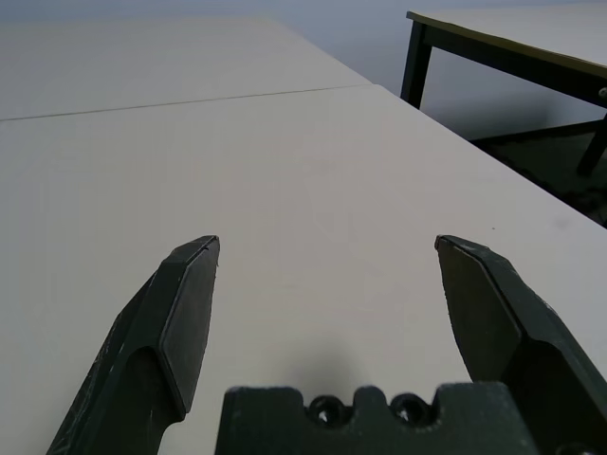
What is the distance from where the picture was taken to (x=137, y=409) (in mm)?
72

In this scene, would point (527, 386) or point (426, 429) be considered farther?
point (527, 386)

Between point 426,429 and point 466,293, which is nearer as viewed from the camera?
point 426,429

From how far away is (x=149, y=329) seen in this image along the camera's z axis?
7.7 centimetres

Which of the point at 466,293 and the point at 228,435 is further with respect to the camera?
the point at 466,293

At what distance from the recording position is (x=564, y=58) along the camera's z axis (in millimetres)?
791

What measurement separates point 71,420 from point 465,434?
2.48 inches

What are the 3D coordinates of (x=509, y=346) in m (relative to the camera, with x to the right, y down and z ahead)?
(0.047, 0.026, 0.081)

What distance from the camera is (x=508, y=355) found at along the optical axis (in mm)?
81

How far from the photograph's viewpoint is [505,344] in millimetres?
83

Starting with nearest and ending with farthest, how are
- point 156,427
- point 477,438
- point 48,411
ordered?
point 477,438
point 156,427
point 48,411

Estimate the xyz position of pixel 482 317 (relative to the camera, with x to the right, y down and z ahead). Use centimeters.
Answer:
(4.7, 2.3, 9.4)

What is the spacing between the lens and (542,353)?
0.07 meters

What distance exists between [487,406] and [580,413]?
0.02m

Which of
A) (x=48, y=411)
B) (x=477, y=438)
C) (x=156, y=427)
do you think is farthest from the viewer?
(x=48, y=411)

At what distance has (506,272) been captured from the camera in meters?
0.09

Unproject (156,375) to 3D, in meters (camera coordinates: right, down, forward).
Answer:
(-0.030, 0.032, 0.079)

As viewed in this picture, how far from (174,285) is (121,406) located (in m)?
0.03

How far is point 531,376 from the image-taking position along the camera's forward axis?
0.259 feet

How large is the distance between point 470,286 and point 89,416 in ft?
0.30

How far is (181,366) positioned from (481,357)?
74 millimetres

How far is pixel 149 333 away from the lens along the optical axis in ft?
0.25
